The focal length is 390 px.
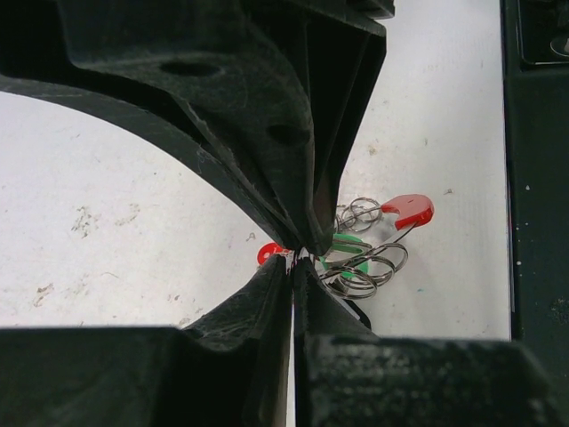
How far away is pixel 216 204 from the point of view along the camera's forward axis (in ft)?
1.069

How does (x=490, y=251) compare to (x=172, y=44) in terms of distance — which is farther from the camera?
(x=490, y=251)

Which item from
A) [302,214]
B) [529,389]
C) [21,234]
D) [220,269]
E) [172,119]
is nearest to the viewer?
[529,389]

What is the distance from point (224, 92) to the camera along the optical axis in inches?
2.42

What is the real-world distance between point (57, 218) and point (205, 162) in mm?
336

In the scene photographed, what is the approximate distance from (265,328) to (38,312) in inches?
12.36

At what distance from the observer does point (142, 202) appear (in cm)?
35.2

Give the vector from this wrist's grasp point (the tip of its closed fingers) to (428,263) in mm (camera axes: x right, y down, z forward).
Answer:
(92, 14, 97)

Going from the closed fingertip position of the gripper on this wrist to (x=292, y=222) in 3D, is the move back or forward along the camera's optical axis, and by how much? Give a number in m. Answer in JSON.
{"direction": "back", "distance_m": 0.030}

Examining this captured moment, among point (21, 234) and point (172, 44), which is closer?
point (172, 44)

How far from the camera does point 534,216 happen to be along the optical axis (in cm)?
24.2

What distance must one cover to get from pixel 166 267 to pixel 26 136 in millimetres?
298

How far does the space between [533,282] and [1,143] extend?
56.4 cm

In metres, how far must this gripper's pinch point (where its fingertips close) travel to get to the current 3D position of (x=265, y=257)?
0.135

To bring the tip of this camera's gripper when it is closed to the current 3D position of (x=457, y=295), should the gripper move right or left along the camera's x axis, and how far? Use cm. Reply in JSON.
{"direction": "right", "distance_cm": 10.4}

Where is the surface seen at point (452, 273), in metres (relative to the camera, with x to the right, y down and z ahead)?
(0.107, 0.038, 0.239)

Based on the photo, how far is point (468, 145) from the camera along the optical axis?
0.937 feet

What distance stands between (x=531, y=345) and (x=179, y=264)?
24.3 centimetres

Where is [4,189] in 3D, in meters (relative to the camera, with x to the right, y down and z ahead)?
(-0.298, -0.025, 0.422)

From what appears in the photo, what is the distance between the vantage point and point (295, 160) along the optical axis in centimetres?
8.9

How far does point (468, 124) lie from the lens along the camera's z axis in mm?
296

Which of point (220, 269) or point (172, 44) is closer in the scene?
point (172, 44)

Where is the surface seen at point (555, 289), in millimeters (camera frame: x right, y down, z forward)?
(160, 45, 216)

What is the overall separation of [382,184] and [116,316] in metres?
0.224

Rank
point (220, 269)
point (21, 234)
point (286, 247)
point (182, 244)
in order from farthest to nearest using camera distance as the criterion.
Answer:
point (21, 234)
point (182, 244)
point (220, 269)
point (286, 247)

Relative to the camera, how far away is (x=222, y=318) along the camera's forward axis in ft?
0.276

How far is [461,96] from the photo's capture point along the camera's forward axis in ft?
1.024
